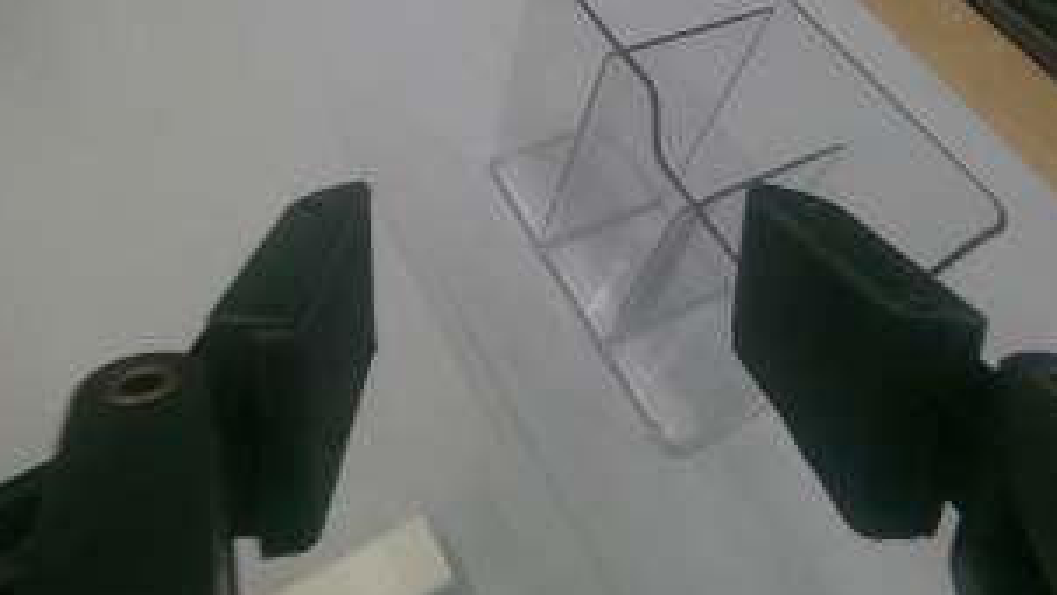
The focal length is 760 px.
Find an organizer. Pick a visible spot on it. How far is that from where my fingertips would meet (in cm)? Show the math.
Where the fingertips would meet: at (535, 236), depth ≈ 11.2 cm
Organizer: at (691, 96), depth ≈ 24.4 cm
Forward = object depth − fingertip depth = 24.4 − 11.2 = 13.2 cm
Right of the fingertips ≈ 6.0 cm
Down from the fingertips ≈ -3.7 cm
Distance = √(forward² + right² + down²) = √(13.2² + 6.0² + (-3.7)²) = 15.0 cm
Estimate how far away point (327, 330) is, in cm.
7.3
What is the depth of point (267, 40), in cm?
31.6
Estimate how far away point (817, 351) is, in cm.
8.3
